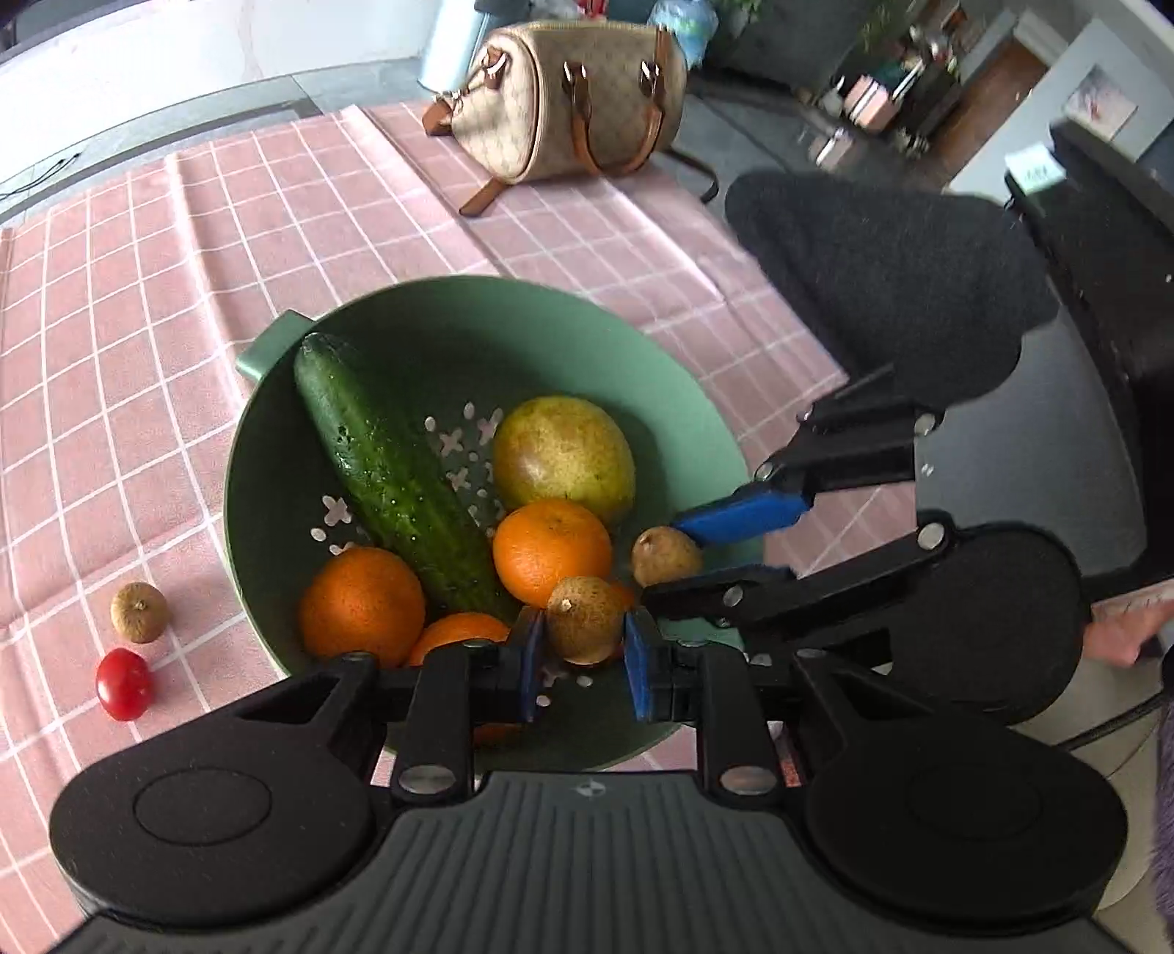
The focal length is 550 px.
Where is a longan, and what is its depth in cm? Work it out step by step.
Position in the image: (585, 618)
Opposite edges: (575, 664), (597, 577)
Apparent size = sqrt((597 - 575)^2 + (664 - 577)^2) = 90 px
Actual size: about 2.4 cm
Depth = focal length * actual size / apparent size = 550 * 2.4 / 90 = 14.7 cm
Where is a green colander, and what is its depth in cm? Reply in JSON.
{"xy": [294, 353], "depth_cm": 16.8}
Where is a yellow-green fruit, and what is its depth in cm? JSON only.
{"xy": [563, 459], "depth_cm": 21.3}
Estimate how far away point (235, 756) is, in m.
0.054
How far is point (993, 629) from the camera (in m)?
0.088
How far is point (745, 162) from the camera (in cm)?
164.4
